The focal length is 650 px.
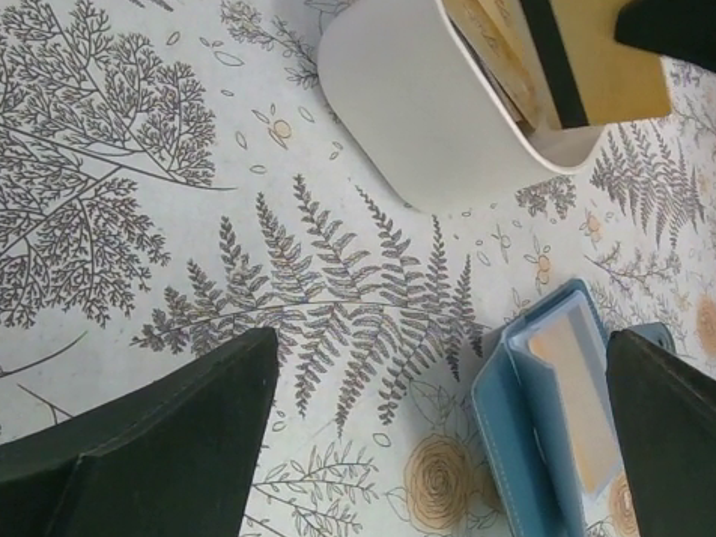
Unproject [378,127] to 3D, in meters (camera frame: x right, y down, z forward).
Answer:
(0.009, -0.057, 0.261)

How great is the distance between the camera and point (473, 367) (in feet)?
0.974

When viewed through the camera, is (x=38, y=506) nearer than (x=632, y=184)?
Yes

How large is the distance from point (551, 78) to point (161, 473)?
202 millimetres

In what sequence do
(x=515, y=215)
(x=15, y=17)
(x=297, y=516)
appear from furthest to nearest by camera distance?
(x=515, y=215) > (x=297, y=516) > (x=15, y=17)

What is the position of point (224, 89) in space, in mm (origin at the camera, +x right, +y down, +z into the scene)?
(-48, -67, 250)

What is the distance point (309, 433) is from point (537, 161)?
0.425 feet

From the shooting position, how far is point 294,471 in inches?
9.28

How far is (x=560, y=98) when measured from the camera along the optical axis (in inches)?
9.45

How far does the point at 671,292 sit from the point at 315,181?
28.6 centimetres

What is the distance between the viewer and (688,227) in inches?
17.93

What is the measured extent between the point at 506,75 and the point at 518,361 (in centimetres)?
13.9

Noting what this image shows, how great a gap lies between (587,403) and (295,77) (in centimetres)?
21.3

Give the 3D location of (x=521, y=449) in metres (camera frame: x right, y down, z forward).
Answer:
(0.067, 0.074, 0.260)

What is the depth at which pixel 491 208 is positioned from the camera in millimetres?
327

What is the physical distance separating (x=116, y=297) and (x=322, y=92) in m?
0.120

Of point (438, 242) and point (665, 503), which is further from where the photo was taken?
point (438, 242)

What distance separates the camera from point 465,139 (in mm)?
235

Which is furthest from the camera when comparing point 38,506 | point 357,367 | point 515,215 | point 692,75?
point 692,75

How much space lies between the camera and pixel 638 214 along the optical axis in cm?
41.6

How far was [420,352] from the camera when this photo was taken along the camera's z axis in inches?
11.03

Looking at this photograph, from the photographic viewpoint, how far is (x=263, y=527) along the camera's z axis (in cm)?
22.5

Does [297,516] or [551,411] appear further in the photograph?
[551,411]
